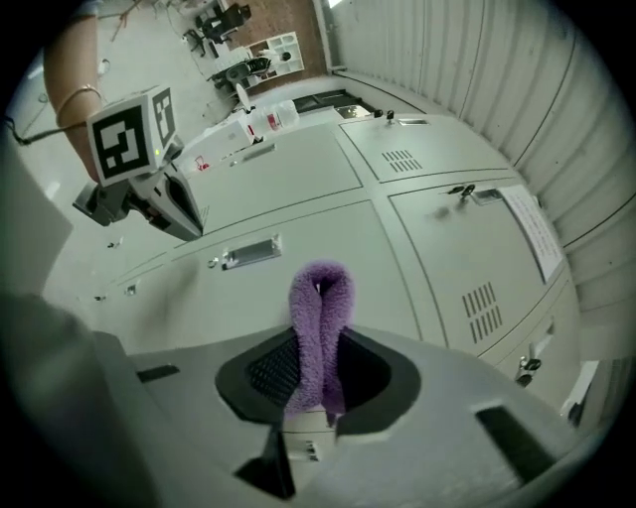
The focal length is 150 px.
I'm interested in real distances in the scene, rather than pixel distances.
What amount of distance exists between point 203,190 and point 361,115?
268.9cm

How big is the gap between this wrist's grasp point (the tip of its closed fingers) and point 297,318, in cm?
2.4

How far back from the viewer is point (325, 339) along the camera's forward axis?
8.5 cm

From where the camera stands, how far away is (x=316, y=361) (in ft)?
0.257

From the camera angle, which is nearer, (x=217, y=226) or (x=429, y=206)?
(x=429, y=206)

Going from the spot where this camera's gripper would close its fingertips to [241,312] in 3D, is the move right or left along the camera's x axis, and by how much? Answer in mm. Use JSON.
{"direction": "left", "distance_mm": 100}

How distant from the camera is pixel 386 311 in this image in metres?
0.158

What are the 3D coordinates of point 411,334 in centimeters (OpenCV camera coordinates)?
(10.6, 9.8, 14.2)

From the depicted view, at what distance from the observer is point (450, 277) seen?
6.16 inches

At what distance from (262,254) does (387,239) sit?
0.179 m

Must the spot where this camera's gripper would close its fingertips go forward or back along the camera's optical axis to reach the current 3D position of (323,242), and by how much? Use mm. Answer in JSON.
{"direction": "forward", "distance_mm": 100}

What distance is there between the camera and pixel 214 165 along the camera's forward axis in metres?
0.375

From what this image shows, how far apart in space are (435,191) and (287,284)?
280mm

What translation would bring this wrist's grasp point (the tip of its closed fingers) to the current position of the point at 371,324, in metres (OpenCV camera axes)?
(0.066, 0.033, 0.049)

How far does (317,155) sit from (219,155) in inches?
61.26

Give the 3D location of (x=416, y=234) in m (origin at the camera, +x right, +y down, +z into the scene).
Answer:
(0.136, -0.021, 0.187)

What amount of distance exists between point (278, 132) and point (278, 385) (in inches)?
76.01

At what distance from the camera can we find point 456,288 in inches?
5.89

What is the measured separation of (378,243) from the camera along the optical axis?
0.630 feet

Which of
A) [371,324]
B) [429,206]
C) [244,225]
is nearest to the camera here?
[371,324]

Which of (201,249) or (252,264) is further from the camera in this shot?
(201,249)

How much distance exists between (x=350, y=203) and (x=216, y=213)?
0.271m

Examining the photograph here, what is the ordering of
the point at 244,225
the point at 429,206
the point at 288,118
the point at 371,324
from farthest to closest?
the point at 288,118 > the point at 244,225 > the point at 429,206 > the point at 371,324

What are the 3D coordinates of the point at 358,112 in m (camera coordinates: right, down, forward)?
(0.648, -2.286, 1.922)

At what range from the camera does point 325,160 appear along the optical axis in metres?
0.278

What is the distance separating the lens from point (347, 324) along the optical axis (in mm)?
90

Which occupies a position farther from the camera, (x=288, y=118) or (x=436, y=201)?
(x=288, y=118)
